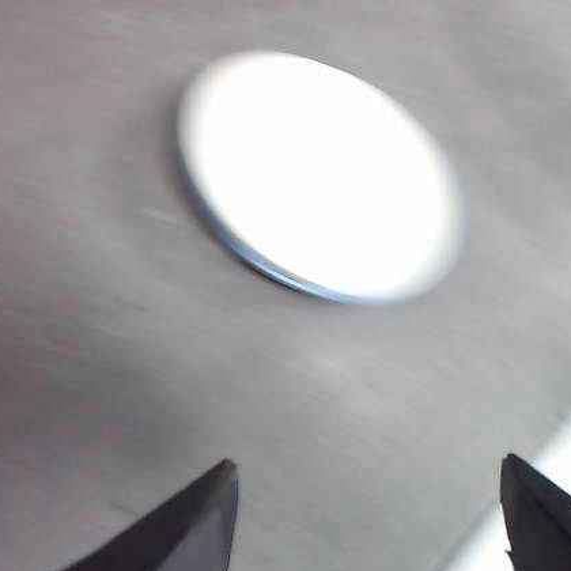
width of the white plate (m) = 0.237
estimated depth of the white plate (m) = 0.478
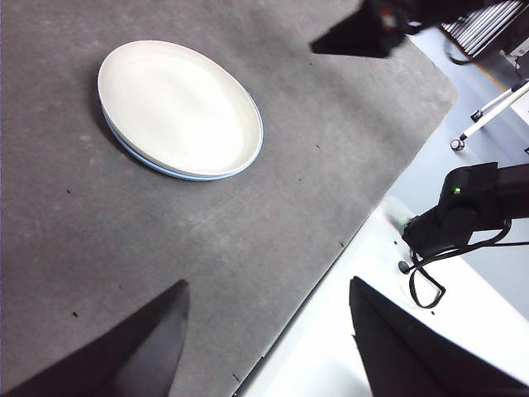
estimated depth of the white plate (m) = 0.490
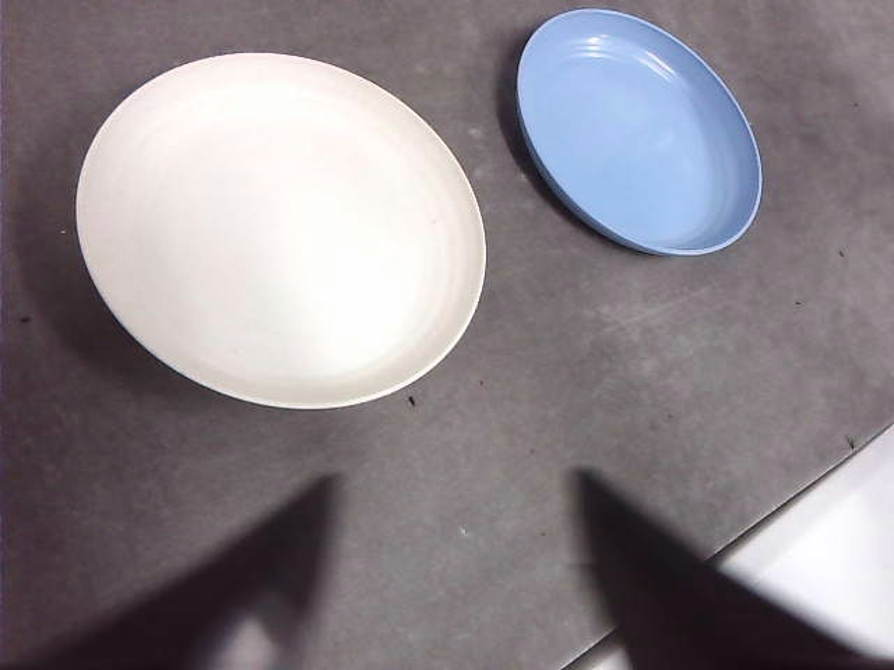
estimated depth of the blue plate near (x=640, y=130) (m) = 0.478
